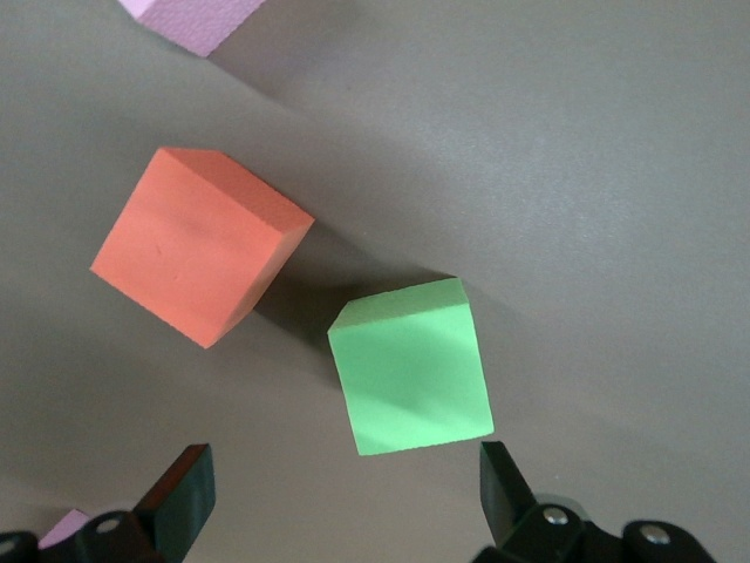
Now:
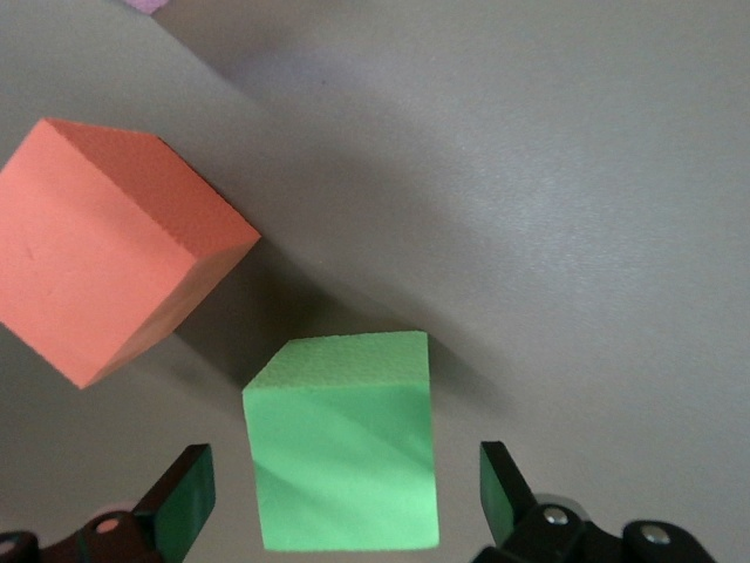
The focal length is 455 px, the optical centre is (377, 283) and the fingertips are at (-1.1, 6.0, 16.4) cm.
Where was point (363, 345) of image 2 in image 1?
[410, 293]
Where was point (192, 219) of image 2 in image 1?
[270, 209]
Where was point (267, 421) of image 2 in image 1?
[349, 352]
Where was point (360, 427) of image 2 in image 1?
[422, 345]
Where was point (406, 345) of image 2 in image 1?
[445, 287]
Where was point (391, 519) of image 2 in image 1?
[458, 411]
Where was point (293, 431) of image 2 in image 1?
[370, 356]
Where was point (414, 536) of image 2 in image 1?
[476, 425]
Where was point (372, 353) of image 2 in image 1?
[419, 296]
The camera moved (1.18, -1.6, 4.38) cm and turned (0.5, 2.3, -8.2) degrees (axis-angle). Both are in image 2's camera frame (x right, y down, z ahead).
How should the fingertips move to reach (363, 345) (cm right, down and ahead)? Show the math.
Same point in image 1: (410, 293)
Lens distortion: small
With the camera's turn undone = (410, 293) rotated by (-0.5, -2.3, 8.2) degrees = (390, 300)
Disparity in y = 300 - 345 = -45 px
Pixels from centre = 300 - 283 = 17 px
Depth = (focal length * move down - pixels from centre * move ahead) / disparity = (455 * (-1.6) - 17 * 4.38) / (-45) = (-728 - 74.46) / (-45) = -802.46 / (-45) = 17.8 cm
Right of the camera = (x - centre x) * depth / focal length = (363 - 377) * 17.8 / 455 = -0.5 cm
Down from the camera = (y - centre y) * depth / focal length = (345 - 283) * 17.8 / 455 = 2.4 cm
From the fingertips = (right, down, depth) - fingertips = (-0.5, 2.4, 17.8) - (-1.1, 6.0, 16.4) = (0.6, -3.6, 1.4) cm
If I closed now, would that point be between the fingertips? no
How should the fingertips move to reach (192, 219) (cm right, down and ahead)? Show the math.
Same point in image 1: (270, 209)
Lens distortion: small
With the camera's turn undone = (270, 209) rotated by (-0.5, -2.3, 8.2) degrees = (262, 196)
Disparity in x = 262 - 192 = 70 px
Pixels from centre = 262 - 377 = -115 px
Depth = (focal length * move right - pixels from centre * move ahead) / disparity = (455 * 1.18 - (-115) * 4.38) / 70 = (536.9 - (-503.7)) / 70 = 1040.6 / 70 = 14.9 cm
Right of the camera = (x - centre x) * depth / focal length = (192 - 377) * 14.9 / 455 = -6.1 cm
Down from the camera = (y - centre y) * depth / focal length = (219 - 283) * 14.9 / 455 = -2.1 cm
From the fingertips = (right, down, depth) - fingertips = (-6.1, -2.1, 14.9) - (-1.1, 6.0, 16.4) = (-5.0, -8.1, -1.5) cm
If I closed now, would that point be between the fingertips? no
